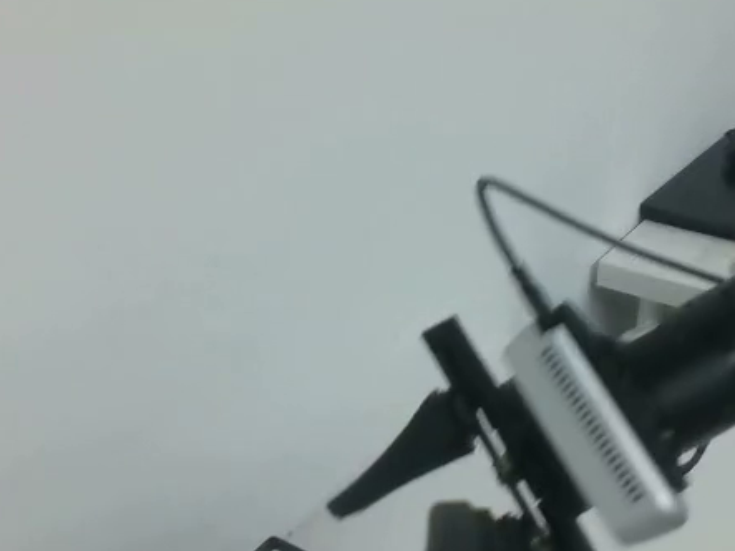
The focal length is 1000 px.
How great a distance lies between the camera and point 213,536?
79.0 centimetres

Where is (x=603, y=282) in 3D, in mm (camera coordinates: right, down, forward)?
(318, 10, 1357)

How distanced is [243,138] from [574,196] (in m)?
0.614

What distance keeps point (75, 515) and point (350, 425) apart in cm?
31.7

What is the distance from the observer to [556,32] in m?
1.060

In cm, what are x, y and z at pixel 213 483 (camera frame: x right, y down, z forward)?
(-11.9, 16.1, 77.3)

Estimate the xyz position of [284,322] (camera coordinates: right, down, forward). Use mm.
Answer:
(-66, 38, 797)

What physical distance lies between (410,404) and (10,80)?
57.0 centimetres

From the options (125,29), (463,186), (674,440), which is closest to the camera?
(674,440)

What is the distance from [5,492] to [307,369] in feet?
0.959

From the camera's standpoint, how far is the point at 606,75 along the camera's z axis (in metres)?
1.198

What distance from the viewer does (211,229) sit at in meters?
0.699

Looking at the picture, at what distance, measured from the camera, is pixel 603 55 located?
1.174m

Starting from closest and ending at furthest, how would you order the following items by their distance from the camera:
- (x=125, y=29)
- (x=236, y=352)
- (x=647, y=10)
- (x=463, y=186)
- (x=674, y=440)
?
1. (x=674, y=440)
2. (x=125, y=29)
3. (x=236, y=352)
4. (x=463, y=186)
5. (x=647, y=10)

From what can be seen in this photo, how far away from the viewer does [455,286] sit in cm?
102.2

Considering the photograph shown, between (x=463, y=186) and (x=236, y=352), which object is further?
(x=463, y=186)

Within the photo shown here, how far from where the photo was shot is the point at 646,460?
39.3 cm

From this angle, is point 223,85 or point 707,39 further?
point 707,39

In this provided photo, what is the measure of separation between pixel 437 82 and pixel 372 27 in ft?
0.378

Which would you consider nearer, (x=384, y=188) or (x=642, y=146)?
(x=384, y=188)

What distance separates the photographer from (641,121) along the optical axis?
1333 mm

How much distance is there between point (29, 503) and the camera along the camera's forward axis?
0.624 metres

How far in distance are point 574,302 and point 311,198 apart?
2.043ft
